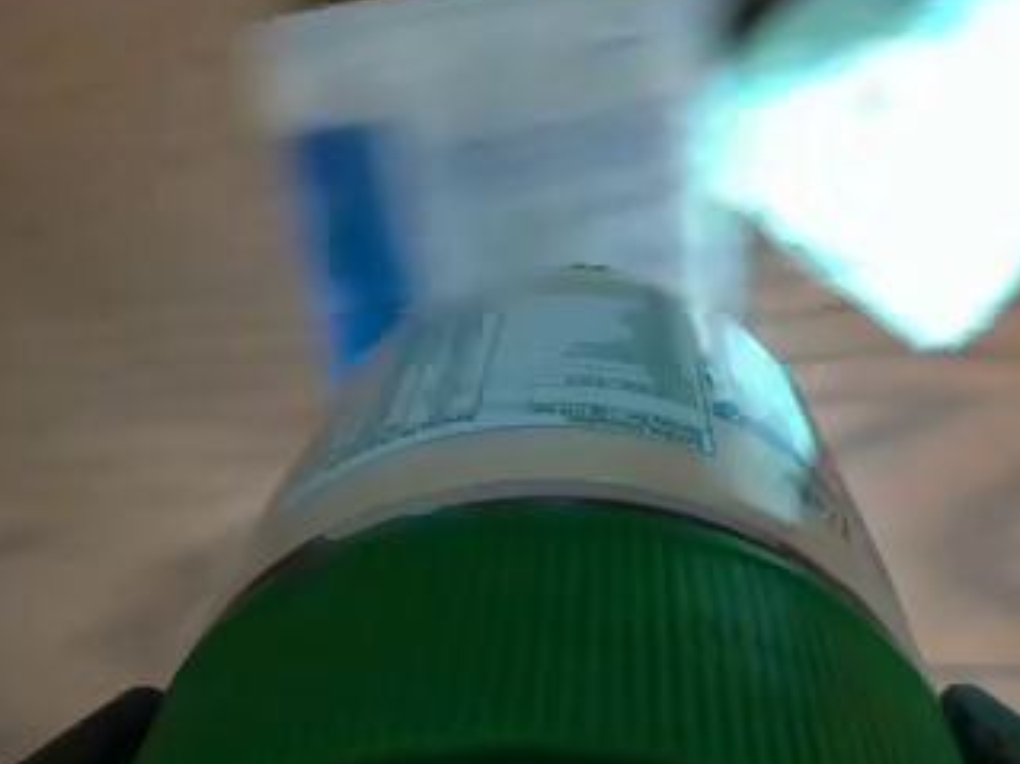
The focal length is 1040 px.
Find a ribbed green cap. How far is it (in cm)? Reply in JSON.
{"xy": [545, 730], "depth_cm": 6.0}
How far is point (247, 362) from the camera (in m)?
0.24
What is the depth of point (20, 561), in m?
0.25
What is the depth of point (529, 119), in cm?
15.4
